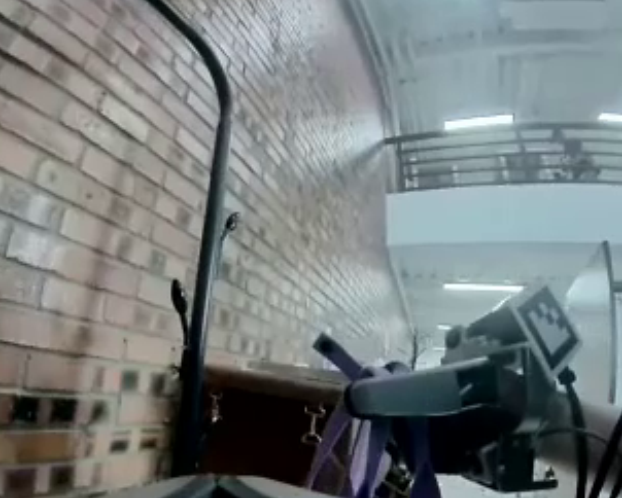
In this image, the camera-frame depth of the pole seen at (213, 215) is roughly four hundred eleven millimetres.
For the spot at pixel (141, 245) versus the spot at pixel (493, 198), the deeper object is the spot at pixel (493, 198).
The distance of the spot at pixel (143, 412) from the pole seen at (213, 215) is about four hundred twenty-one millimetres.
